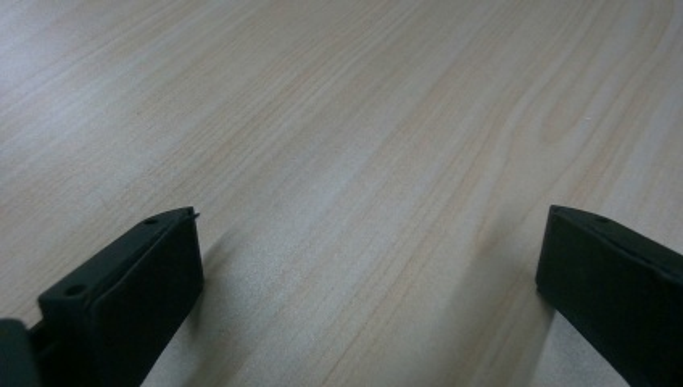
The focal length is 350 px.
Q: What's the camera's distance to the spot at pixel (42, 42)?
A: 14.0cm
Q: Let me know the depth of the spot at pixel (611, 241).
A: 6.5cm
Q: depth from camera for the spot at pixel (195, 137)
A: 12.1cm
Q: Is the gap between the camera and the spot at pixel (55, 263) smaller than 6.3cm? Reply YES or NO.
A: NO
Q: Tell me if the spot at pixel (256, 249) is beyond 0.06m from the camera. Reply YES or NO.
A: YES
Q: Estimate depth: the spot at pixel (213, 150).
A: 11.9cm
